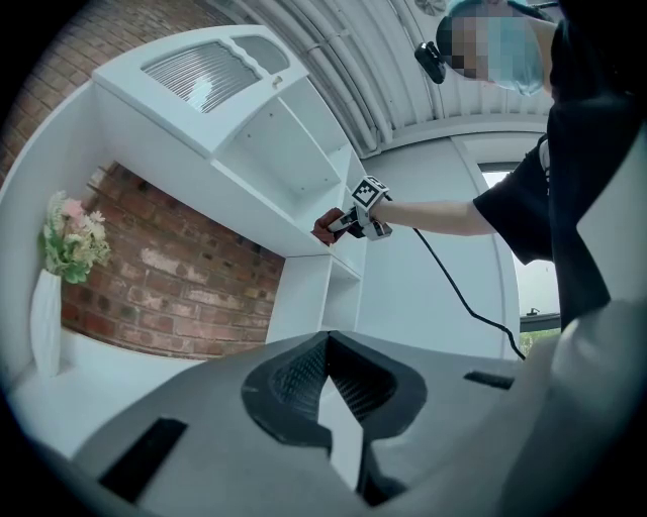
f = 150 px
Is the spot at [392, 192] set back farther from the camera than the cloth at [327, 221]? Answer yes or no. Yes
